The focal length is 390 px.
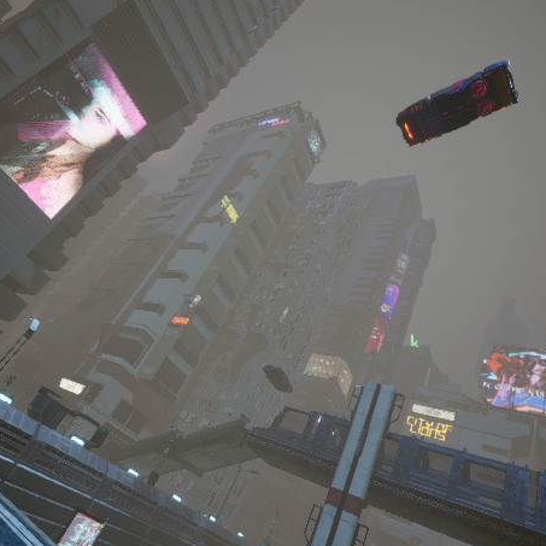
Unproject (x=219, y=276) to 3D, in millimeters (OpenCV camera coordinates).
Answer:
(-8076, 748, 56800)

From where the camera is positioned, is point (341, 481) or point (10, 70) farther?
point (10, 70)

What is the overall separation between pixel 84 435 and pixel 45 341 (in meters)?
21.1

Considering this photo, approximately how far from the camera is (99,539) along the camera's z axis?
22676 millimetres

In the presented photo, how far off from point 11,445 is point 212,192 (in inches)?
2181

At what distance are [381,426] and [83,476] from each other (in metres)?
19.7

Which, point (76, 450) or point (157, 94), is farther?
point (157, 94)

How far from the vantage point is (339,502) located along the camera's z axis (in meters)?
23.6

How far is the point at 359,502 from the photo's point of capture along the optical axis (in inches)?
916

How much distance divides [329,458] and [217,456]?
11.9 metres

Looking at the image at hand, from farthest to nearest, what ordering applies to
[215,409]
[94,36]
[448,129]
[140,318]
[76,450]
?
[215,409] → [140,318] → [94,36] → [76,450] → [448,129]

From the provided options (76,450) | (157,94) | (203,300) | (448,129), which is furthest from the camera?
(203,300)

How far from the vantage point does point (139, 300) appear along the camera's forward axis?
5411 cm

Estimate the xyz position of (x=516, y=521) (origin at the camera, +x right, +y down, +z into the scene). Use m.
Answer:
(12.99, 13.41, 20.64)

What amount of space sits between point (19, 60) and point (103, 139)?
18576 millimetres

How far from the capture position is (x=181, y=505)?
29.7 meters

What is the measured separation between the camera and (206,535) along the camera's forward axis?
3185cm

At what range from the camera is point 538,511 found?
2093 centimetres

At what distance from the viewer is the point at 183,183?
260 feet

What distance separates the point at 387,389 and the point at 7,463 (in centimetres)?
2401

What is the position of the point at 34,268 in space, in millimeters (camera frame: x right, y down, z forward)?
(-21051, -347, 32555)

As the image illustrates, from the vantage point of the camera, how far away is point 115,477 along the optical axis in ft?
79.5
